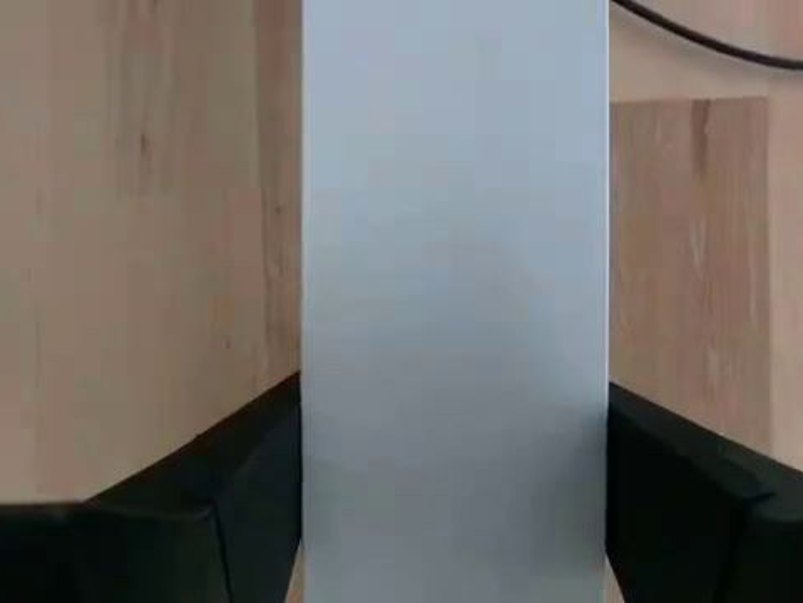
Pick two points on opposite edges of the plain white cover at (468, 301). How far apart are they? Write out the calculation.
Physical size ≈ 4.9 cm
Edge pixels: (305, 301), (606, 301)
Apparent size = 606 − 305 = 301 px
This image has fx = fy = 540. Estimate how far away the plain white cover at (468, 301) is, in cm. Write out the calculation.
Distance = focal length × physical size ÷ apparent size = 540 × 4.9 ÷ 301 = 8.8 cm
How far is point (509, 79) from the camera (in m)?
0.09
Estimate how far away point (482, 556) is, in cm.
8.8
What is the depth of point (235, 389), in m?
0.15
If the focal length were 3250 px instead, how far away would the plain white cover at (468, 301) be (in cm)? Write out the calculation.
Distance = focal length × physical size ÷ apparent size = 3250 × 4.9 ÷ 301 = 52.9 cm
